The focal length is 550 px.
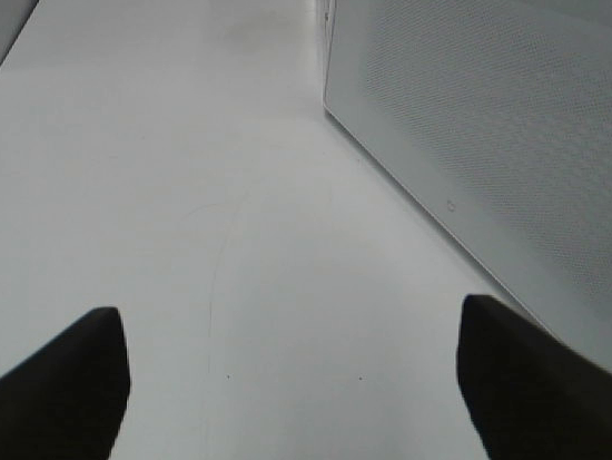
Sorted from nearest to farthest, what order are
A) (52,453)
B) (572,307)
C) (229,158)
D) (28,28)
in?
(52,453) → (572,307) → (229,158) → (28,28)

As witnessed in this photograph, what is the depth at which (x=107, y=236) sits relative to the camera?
1.442ft

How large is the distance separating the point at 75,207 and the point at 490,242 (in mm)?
338

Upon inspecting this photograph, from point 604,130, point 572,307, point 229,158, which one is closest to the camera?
point 604,130

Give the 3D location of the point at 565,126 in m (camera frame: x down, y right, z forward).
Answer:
(-0.060, 0.151, 0.324)

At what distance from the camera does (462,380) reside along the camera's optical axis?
4.84 inches

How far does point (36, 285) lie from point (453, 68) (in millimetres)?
340

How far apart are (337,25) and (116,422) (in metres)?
0.431

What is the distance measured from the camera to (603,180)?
0.317 m

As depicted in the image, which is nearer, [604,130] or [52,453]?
[52,453]

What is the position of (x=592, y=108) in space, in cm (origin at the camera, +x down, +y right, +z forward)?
(-6.7, 15.7, 30.6)

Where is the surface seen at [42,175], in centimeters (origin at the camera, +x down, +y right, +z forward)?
(-4.8, -23.2, 48.2)

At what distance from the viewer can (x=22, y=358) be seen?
0.372 metres

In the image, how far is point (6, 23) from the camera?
62.1 cm

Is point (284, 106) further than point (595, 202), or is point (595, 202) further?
point (284, 106)

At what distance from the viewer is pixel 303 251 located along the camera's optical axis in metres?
0.440

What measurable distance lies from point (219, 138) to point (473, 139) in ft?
0.792

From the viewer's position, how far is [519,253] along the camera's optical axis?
402 mm

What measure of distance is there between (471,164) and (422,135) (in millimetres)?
54

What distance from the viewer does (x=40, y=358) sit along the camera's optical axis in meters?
0.094

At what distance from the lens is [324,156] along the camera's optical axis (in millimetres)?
513

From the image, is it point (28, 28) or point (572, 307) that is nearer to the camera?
point (572, 307)

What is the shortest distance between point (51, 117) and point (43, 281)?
0.201 meters
